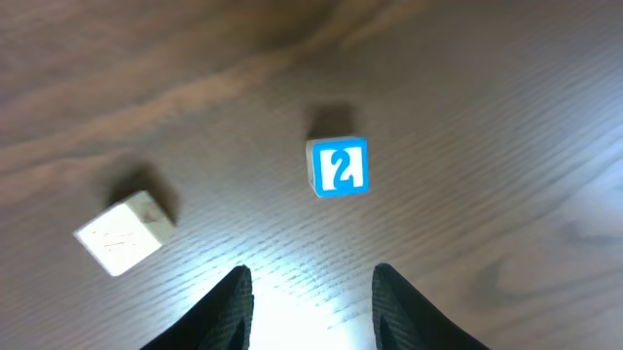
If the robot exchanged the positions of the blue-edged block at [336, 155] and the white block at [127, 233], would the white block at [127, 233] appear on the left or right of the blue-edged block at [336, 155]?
right
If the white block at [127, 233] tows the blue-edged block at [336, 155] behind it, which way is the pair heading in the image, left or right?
left
